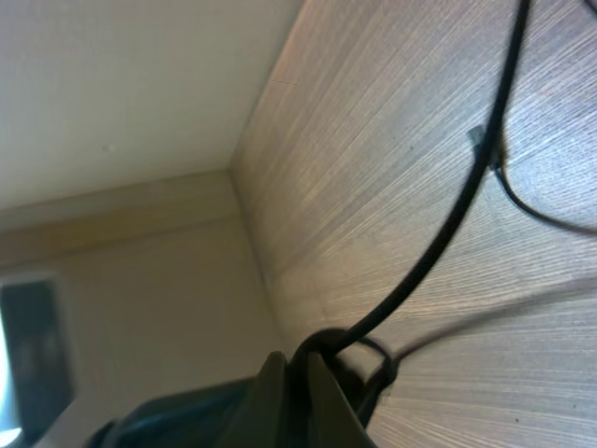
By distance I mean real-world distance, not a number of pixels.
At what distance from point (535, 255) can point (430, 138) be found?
0.126m

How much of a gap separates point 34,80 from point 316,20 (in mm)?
335

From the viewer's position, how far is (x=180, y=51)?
0.499 m

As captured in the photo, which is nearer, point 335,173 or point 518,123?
point 518,123

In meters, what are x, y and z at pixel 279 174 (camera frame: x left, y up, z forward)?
(0.031, 0.080, 0.662)

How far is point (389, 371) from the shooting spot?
19.69 inches

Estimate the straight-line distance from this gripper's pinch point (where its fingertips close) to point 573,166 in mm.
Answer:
239

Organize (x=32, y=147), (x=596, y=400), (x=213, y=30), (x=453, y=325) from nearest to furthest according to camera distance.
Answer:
(x=596, y=400) → (x=453, y=325) → (x=213, y=30) → (x=32, y=147)

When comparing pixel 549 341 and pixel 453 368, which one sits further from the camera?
pixel 453 368

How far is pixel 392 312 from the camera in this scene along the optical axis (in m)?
0.464

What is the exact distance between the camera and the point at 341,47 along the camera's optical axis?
0.427 m

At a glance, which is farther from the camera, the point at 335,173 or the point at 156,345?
the point at 156,345

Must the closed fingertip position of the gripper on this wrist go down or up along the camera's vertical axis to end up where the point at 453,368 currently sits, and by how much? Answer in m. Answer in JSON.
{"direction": "down", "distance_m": 0.107}

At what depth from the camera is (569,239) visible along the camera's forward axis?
26.1 centimetres

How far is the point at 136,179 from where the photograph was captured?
2.659 ft

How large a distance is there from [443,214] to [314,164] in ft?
0.757

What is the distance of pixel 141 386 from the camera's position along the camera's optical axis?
0.762 metres

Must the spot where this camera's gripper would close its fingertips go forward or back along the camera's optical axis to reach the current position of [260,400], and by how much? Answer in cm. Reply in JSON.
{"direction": "back", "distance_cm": 2.7}

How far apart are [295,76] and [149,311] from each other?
538mm

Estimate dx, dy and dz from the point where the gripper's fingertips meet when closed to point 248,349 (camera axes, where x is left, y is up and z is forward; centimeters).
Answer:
(10.3, -22.2, 73.3)

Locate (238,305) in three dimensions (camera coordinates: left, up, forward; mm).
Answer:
(126, -171, 843)

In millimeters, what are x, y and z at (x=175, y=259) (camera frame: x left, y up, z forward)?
(253, -73, 831)

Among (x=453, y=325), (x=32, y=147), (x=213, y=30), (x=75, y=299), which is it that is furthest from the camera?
(x=75, y=299)

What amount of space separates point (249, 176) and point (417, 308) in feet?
1.532

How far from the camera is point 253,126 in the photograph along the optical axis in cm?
70.9

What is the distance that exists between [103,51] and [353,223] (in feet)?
1.153

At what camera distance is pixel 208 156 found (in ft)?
2.675
